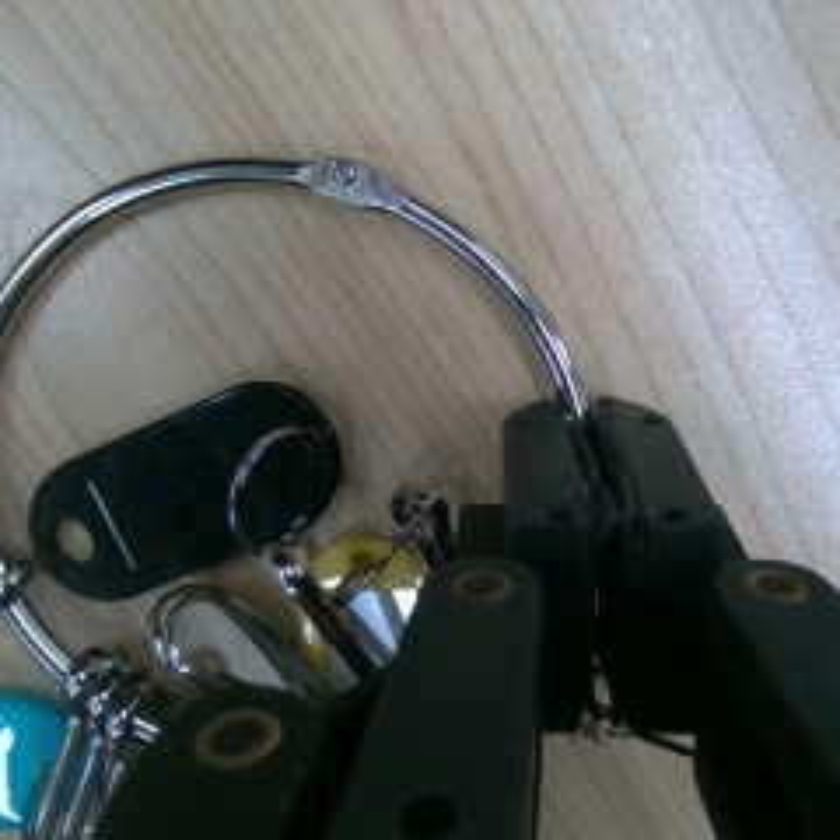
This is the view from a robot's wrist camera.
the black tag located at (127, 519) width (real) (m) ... 0.02
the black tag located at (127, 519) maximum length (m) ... 0.05
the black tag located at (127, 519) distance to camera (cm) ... 11
